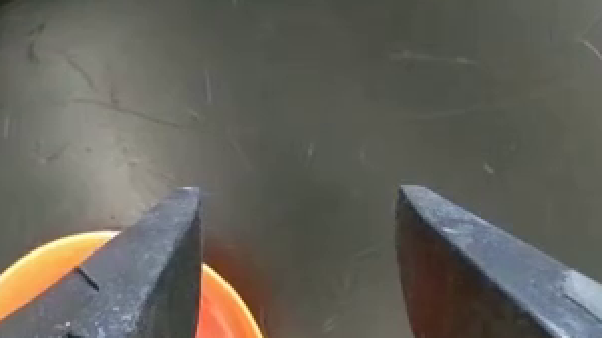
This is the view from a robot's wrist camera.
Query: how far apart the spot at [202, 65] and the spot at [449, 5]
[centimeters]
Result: Best guess: 11.3 cm.
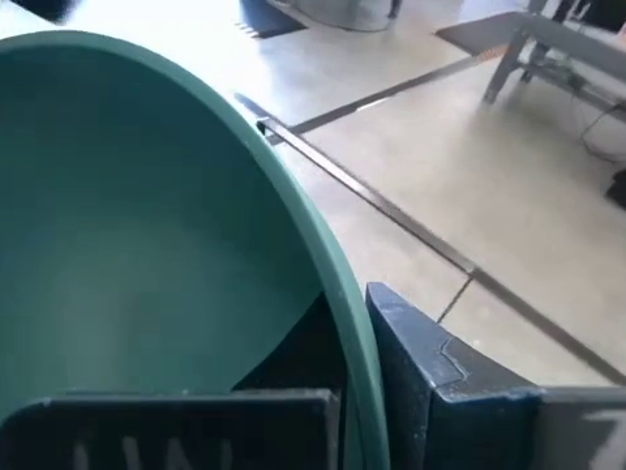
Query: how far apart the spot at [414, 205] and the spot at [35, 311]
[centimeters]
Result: Best guess: 201.9 cm.
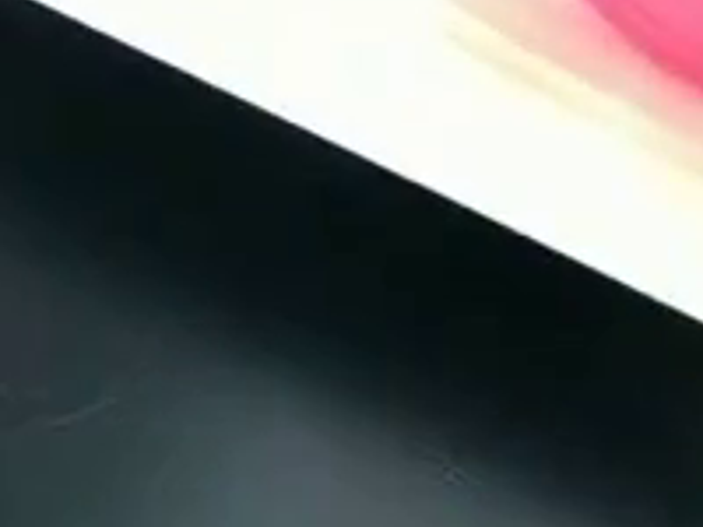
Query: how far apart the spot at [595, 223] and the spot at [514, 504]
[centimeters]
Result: Best guess: 5.4 cm.
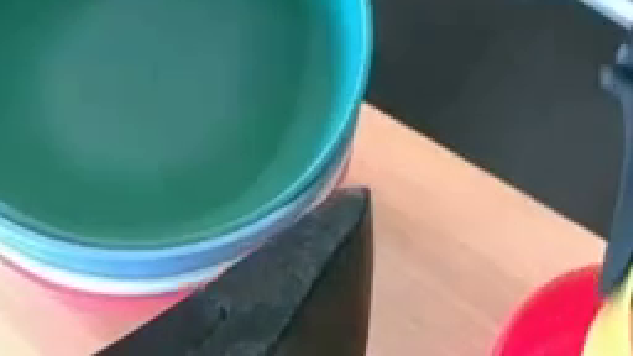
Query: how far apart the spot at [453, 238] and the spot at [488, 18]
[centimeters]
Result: Best guess: 19.4 cm.
